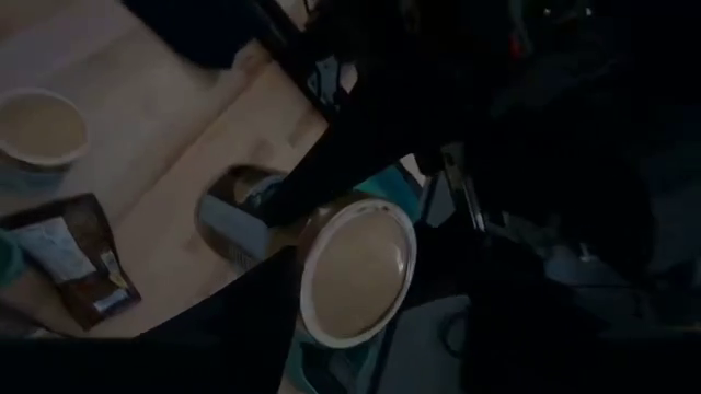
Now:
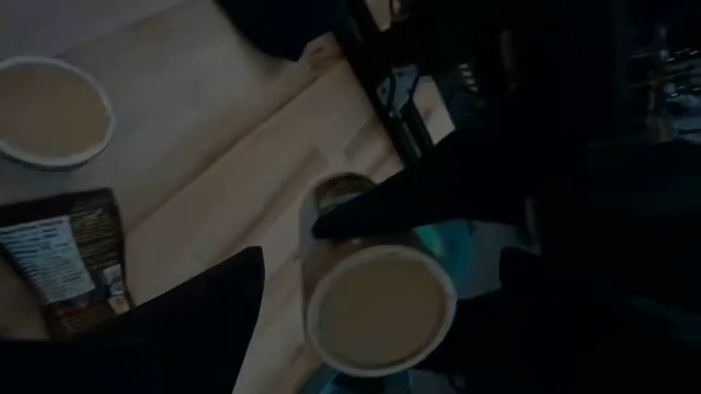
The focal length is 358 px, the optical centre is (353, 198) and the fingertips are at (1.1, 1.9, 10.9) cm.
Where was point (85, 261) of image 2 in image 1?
[84, 250]
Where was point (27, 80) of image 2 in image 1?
[24, 106]
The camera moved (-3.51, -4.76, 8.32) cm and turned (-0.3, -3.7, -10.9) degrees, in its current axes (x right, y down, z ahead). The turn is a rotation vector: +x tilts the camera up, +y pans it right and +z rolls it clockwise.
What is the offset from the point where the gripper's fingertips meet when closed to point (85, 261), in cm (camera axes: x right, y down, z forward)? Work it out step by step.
Same point in image 1: (84, 250)
Lens distortion: small
Without the rotation = (84, 250) rotated by (0.3, 3.7, 10.9) degrees = (114, 198)
Shift in y = 198 - 261 = -63 px
Pixels from centre = 198 - 198 = 0 px
Depth = (focal length · move down - pixels from centre · move ahead) / shift = (358 · (-4.76) - 0 · 8.32) / (-63) = (-1704.08 - 0) / (-63) = -1704.08 / (-63) = 27.0 cm
Right of the camera ≈ -20.5 cm
Down from the camera ≈ 4.8 cm
Offset = (right, down, depth) - fingertips = (-20.5, 4.8, 27.0) - (1.1, 1.9, 10.9) = (-21.6, 2.9, 16.1) cm
If I closed now, would that point be between the fingertips? no
